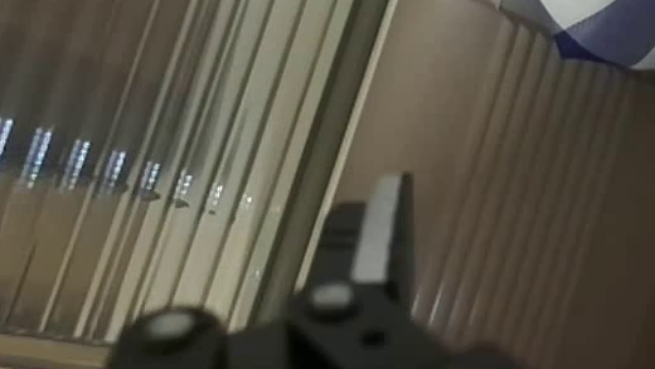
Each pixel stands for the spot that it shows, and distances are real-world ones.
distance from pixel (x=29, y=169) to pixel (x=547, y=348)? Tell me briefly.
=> Around 26.2 centimeters, point to point.
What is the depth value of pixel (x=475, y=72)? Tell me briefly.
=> Somewhere near 39.9 centimeters.
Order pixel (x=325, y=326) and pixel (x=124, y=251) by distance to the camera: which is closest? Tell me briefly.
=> Pixel (x=325, y=326), by the look of it.
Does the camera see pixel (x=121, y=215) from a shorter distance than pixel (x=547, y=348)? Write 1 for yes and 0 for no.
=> 1
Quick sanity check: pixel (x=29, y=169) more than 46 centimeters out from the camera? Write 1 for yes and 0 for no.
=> 0
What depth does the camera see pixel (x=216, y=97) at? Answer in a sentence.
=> That's 31.7 centimeters.
